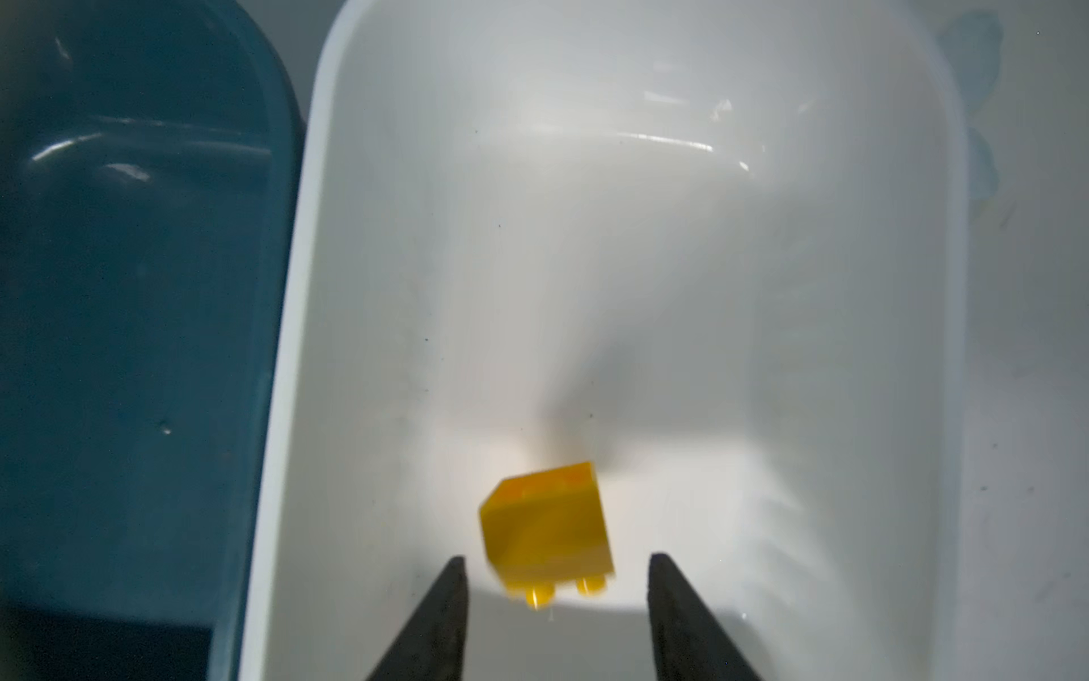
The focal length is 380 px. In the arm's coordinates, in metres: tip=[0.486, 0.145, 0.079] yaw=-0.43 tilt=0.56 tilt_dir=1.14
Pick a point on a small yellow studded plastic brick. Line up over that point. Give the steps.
Small yellow studded plastic brick: pixel (545, 525)
Spot straight below the gripper: (549, 548)
Offset right in the image ~ 0.000 m
Offset up in the image ~ 0.005 m
Image right, in the arm's axes = (cos(yaw), sin(yaw)) = (cos(-0.43), sin(-0.43)) = (0.909, -0.417)
Image up, in the arm's axes = (-sin(yaw), cos(yaw)) = (0.417, 0.909)
Move = offset right * image right + offset up * image up = 0.000 * (0.909, -0.417) + 0.005 * (0.417, 0.909) = (0.002, 0.005) m
Target = tip + move = (0.486, 0.145) + (0.002, 0.005) = (0.488, 0.150) m
Length of the move = sqrt(0.002**2 + 0.005**2) = 0.005 m
Lined up already (within 0.02 m)? 0.005 < 0.02, so yes
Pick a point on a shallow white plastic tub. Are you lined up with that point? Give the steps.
Shallow white plastic tub: pixel (766, 294)
Spot straight below the gripper: (549, 548)
Offset right in the image ~ 0.089 m
Offset up in the image ~ 0.078 m
Image right, in the arm's axes = (cos(yaw), sin(yaw)) = (cos(-0.43), sin(-0.43)) = (0.909, -0.417)
Image up, in the arm's axes = (-sin(yaw), cos(yaw)) = (0.417, 0.909)
Move = offset right * image right + offset up * image up = 0.089 * (0.909, -0.417) + 0.078 * (0.417, 0.909) = (0.113, 0.034) m
Target = tip + move = (0.486, 0.145) + (0.113, 0.034) = (0.599, 0.179) m
Length of the move = sqrt(0.113**2 + 0.034**2) = 0.118 m
Lined up (within 0.02 m)? 0.118 >= 0.02, so no
